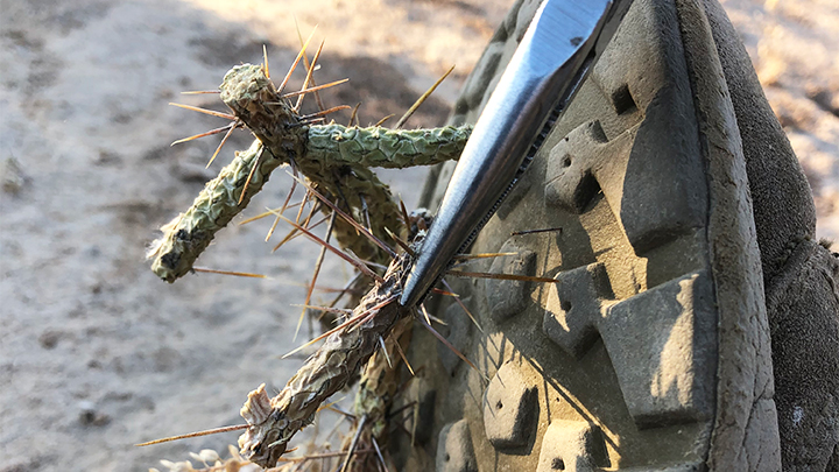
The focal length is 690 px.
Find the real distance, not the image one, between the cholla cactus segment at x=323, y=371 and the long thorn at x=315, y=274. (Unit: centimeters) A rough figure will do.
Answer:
2 centimeters
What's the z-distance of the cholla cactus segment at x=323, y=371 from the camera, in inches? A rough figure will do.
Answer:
4 inches
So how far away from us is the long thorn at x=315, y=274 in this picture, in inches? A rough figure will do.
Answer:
5 inches
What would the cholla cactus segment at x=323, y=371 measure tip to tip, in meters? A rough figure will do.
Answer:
0.04 meters
